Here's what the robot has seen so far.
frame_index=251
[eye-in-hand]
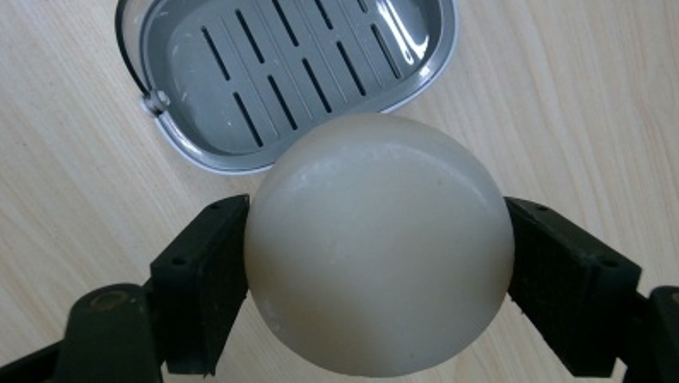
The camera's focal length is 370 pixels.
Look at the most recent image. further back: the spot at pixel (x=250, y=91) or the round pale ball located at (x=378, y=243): The spot at pixel (x=250, y=91).
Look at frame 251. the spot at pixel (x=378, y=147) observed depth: 72 millimeters.
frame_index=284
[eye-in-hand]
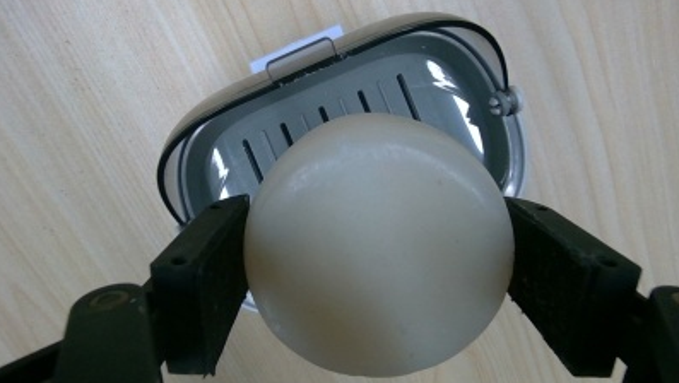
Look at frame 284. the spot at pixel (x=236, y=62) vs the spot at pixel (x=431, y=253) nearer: The spot at pixel (x=431, y=253).
